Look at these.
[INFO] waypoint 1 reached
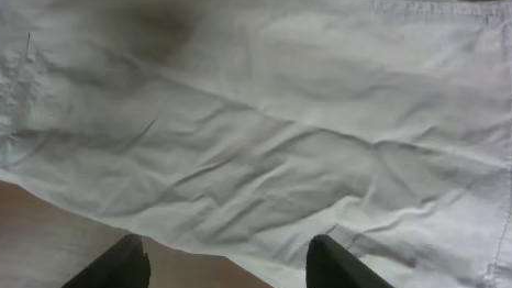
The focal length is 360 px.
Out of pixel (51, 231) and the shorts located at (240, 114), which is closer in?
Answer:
The shorts located at (240, 114).
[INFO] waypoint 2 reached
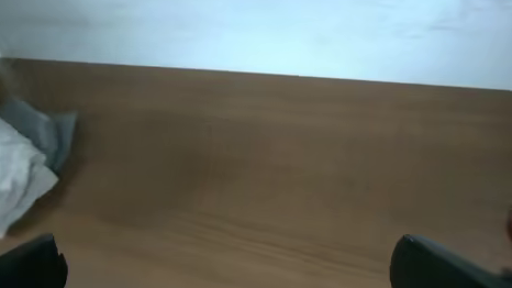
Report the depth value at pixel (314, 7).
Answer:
Approx. 67.2 centimeters.
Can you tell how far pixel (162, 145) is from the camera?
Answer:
Approx. 71.2 centimeters.
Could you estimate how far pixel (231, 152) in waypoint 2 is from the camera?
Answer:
Approx. 68.6 centimeters.
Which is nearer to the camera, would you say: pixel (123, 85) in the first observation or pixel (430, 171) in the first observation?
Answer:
Pixel (430, 171) in the first observation.
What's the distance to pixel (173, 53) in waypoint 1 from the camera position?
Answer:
Approx. 32.1 centimeters.
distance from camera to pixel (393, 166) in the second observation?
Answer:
Approx. 63.5 centimeters.
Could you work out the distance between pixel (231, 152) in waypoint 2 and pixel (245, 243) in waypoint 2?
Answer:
Approx. 18.6 centimeters.
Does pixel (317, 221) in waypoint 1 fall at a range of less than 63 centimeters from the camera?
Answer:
Yes.
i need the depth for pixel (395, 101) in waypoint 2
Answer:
Approx. 73.1 centimeters.
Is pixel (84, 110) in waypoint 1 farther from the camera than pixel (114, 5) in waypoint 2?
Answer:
No.
